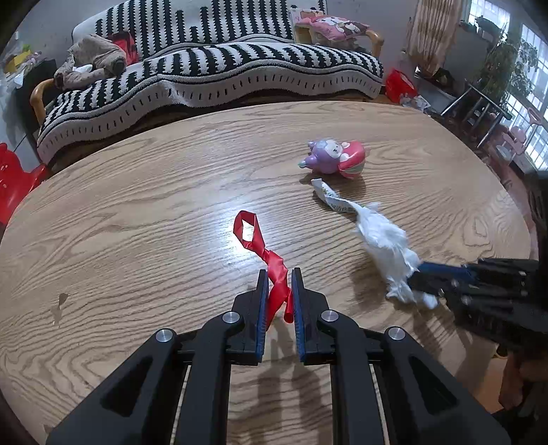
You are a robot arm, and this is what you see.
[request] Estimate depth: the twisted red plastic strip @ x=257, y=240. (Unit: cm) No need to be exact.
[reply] Close to 14 centimeters.
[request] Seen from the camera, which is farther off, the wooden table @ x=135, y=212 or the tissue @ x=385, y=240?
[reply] The wooden table is further away.
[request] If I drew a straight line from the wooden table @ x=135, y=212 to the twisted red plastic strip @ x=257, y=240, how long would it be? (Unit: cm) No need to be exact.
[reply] It's about 17 centimeters.
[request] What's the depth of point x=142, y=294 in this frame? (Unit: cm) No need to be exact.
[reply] Its depth is about 16 centimeters.
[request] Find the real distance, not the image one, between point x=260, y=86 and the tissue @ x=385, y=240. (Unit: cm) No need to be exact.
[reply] roughly 78 centimeters
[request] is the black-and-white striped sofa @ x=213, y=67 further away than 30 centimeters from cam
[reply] yep
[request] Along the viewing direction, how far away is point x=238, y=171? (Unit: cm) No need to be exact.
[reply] Point x=238, y=171 sits about 26 centimeters away.
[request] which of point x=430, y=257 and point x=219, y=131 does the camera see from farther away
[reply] point x=219, y=131
